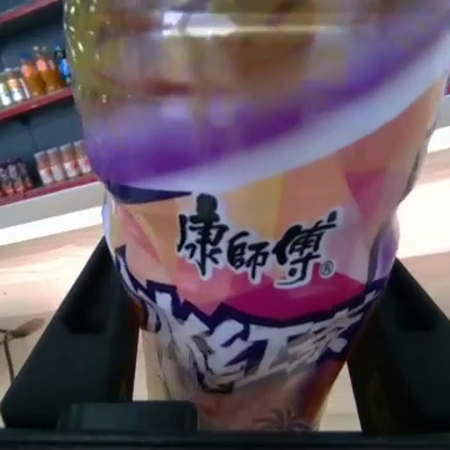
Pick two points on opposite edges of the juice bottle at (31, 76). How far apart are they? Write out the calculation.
True span ≈ 19.5 cm
Endpoints: (21, 56), (40, 95)
Span in pixels = √((40 - 21)² + (95 - 56)²) = 43 px
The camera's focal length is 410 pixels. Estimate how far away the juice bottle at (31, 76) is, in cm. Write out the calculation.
Depth = focal length × true span / span in pixels = 410 × 19.5 / 43 = 185.9 cm
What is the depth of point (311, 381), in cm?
8.8
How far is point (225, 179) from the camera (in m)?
0.059
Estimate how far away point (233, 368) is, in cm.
8.1
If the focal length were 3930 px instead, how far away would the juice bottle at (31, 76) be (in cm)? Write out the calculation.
Depth = focal length × true span / span in pixels = 3930 × 19.5 / 43 = 1782.2 cm
